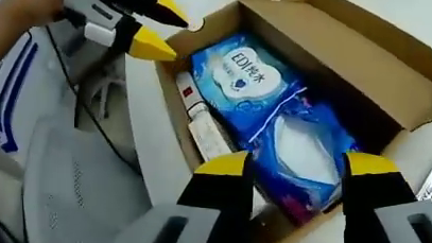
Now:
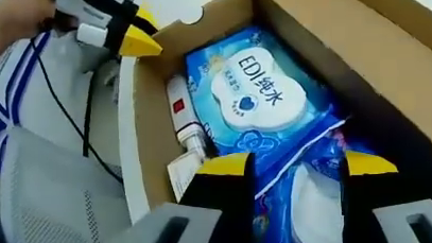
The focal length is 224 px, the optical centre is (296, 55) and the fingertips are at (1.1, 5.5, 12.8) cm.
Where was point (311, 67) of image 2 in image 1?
[283, 57]
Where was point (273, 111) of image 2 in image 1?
[259, 87]
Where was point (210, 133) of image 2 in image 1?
[215, 105]
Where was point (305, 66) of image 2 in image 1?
[279, 57]
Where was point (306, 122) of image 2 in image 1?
[282, 91]
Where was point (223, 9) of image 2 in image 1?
[218, 20]
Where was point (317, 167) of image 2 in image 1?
[290, 114]
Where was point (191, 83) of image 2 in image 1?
[196, 75]
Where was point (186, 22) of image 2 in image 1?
[191, 30]
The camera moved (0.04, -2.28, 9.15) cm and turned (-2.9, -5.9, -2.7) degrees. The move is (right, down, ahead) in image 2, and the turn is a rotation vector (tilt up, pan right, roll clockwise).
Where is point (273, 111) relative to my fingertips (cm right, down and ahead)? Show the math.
Same point in image 1: (259, 87)
Lens distortion: small
Without the rotation = (259, 87) rotated by (2.9, 5.9, 2.7) degrees = (281, 74)
Disparity in y = 74 - 111 = -37 px
Pixels from centre = 74 - 55 = 19 px
Depth = (focal length * move down - pixels from centre * move ahead) / disparity = (224 * (-2.28) - 19 * 9.15) / (-37) = (-510.72 - 173.85) / (-37) = -684.57 / (-37) = 18.5 cm
Right of the camera: about -1.9 cm
Down from the camera: about 4.8 cm
From the fingertips = (right, down, depth) - fingertips = (-1.9, 4.8, 18.5) - (1.1, 5.5, 12.8) = (-3.0, -0.7, 5.7) cm
Between the fingers? no
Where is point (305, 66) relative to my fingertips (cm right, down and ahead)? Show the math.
Same point in image 1: (279, 57)
Lens distortion: small
Without the rotation = (279, 57) rotated by (2.9, 5.9, 2.7) degrees = (302, 45)
Disparity in y = 45 - 66 = -21 px
Pixels from centre = 45 - 55 = -10 px
Depth = (focal length * move down - pixels from centre * move ahead) / disparity = (224 * (-2.28) - (-10) * 9.15) / (-21) = (-510.72 - (-91.5)) / (-21) = -419.22 / (-21) = 20.0 cm
Right of the camera = (x - centre x) * depth / focal length = (305 - 296) * 20.0 / 224 = 0.8 cm
Down from the camera = (y - centre y) * depth / focal length = (66 - 55) * 20.0 / 224 = 1.0 cm
From the fingertips = (right, down, depth) - fingertips = (0.8, 1.0, 20.0) - (1.1, 5.5, 12.8) = (-0.3, -4.5, 7.2) cm
Between the fingers? no
